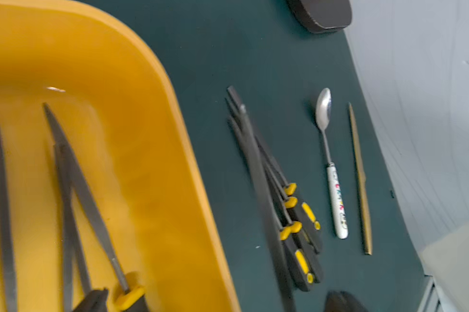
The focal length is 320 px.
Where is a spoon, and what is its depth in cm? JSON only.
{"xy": [324, 102], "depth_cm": 42.2}
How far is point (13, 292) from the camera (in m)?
0.154
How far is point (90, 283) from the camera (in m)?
0.177
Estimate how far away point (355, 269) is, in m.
0.399
